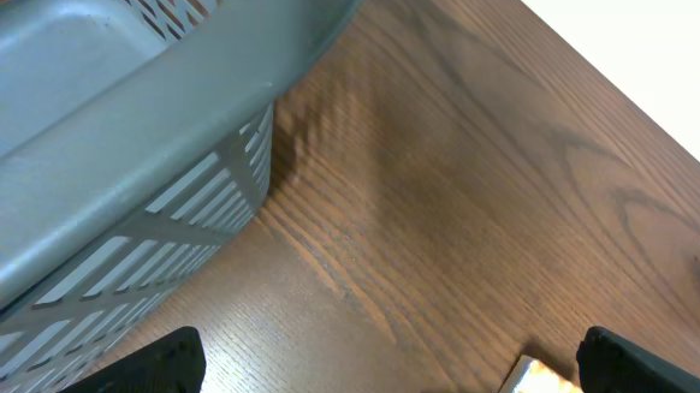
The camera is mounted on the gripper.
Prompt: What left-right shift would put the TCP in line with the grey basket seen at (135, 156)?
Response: Left by 5.0 cm.

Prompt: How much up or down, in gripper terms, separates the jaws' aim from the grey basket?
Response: Up by 4.8 cm.

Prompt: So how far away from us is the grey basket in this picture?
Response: 7.8 cm.

